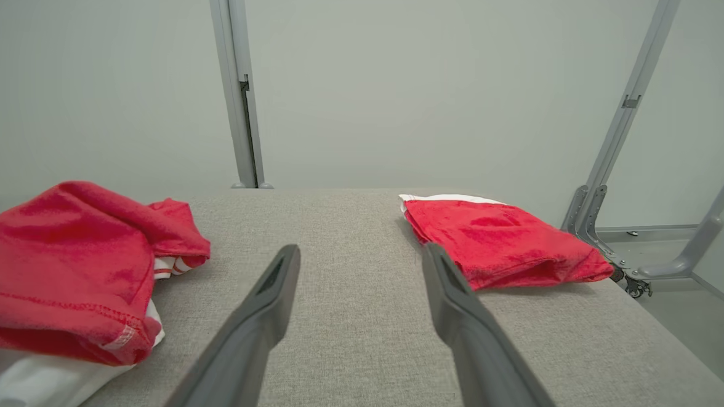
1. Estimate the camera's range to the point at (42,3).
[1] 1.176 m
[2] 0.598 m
2
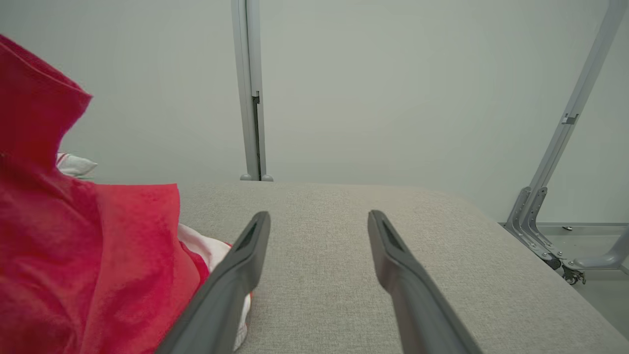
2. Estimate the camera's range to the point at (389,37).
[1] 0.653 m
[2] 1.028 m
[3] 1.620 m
1
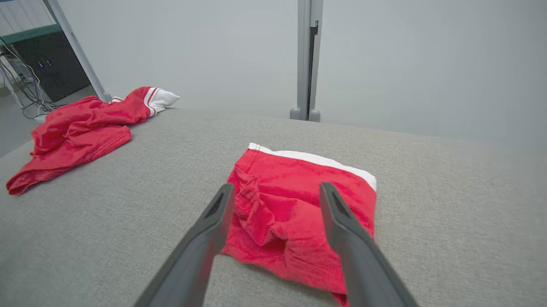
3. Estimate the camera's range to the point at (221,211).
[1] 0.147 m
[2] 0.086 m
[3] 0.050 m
2
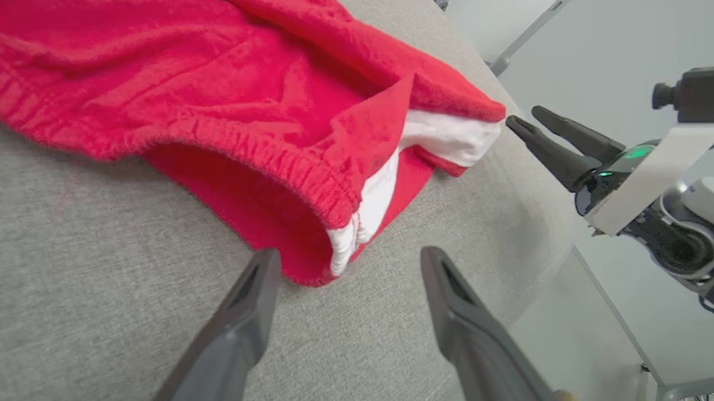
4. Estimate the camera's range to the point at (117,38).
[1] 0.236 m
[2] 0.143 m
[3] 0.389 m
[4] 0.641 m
2
